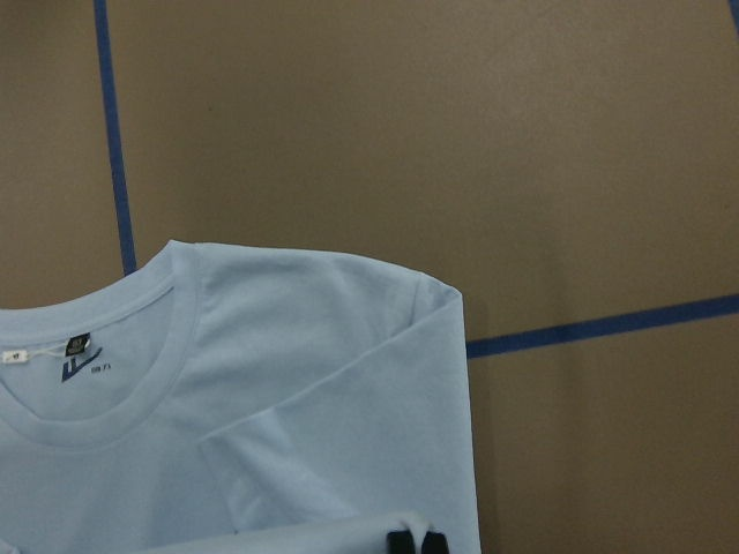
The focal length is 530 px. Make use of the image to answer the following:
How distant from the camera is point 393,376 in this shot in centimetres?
30.8

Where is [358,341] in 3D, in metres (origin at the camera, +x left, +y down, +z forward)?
(0.007, 0.039, 0.316)

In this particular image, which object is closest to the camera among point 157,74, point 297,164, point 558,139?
point 558,139

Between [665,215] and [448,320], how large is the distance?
13.2 centimetres

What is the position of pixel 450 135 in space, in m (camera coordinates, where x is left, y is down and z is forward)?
(-0.048, -0.084, 0.322)

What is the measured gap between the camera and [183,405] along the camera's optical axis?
1.098 ft

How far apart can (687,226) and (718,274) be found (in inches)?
1.17

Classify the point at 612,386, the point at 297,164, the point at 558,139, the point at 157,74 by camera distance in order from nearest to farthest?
the point at 612,386 → the point at 558,139 → the point at 297,164 → the point at 157,74

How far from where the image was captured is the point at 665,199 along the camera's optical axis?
295mm

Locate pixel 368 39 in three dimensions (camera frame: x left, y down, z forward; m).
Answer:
(0.001, -0.150, 0.339)

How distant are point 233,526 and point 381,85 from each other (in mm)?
284

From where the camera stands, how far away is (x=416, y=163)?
12.78 inches

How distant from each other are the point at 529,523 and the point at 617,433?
68mm

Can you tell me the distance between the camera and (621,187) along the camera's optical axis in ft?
0.985

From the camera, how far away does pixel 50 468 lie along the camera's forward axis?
0.349m

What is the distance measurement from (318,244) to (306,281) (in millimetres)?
24

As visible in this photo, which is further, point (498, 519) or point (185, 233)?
point (185, 233)

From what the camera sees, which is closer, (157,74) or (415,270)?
(415,270)

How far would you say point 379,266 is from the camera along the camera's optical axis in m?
0.319

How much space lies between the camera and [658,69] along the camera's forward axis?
0.994 ft

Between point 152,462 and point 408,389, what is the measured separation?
0.169 metres

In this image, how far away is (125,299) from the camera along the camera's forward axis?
0.352 metres

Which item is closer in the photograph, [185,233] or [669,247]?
[669,247]
